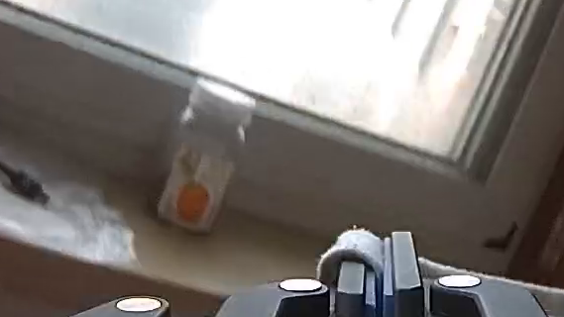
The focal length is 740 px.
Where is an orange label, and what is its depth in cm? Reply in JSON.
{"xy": [205, 160], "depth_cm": 44.1}
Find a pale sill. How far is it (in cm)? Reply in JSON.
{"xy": [273, 248], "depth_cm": 47.8}
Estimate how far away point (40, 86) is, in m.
0.436
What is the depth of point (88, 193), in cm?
41.2
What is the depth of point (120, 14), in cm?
48.5
